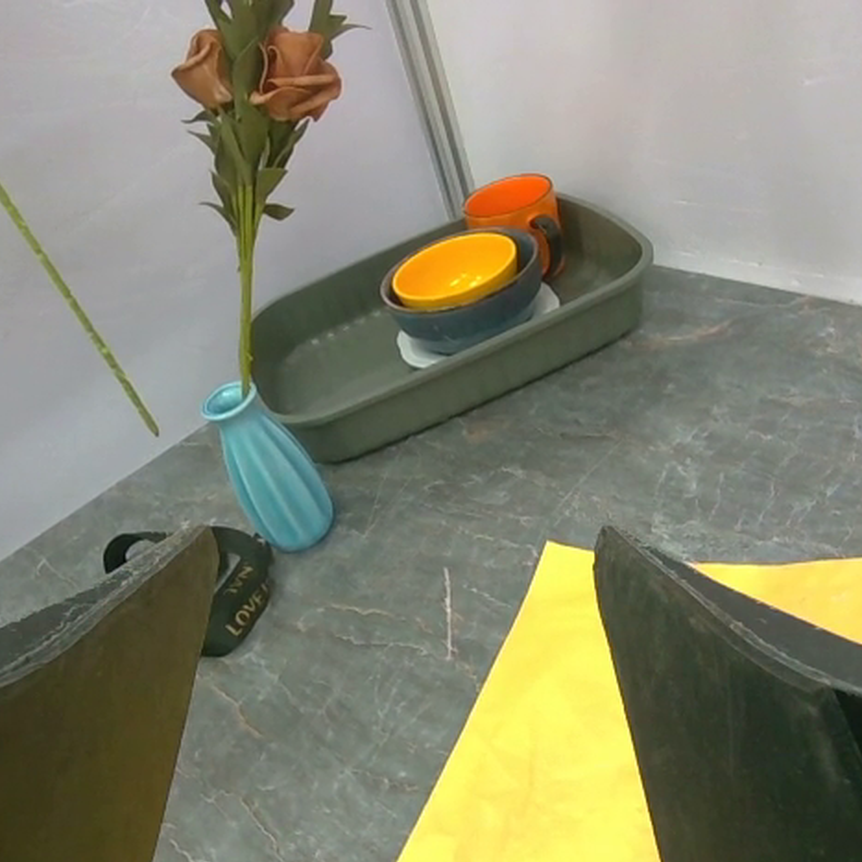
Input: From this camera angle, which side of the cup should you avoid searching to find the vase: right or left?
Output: right
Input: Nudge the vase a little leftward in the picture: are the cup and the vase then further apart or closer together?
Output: further apart
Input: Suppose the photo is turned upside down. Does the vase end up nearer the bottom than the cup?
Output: no
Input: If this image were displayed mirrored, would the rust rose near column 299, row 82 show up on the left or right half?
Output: right
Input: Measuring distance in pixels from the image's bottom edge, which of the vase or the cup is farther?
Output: the cup
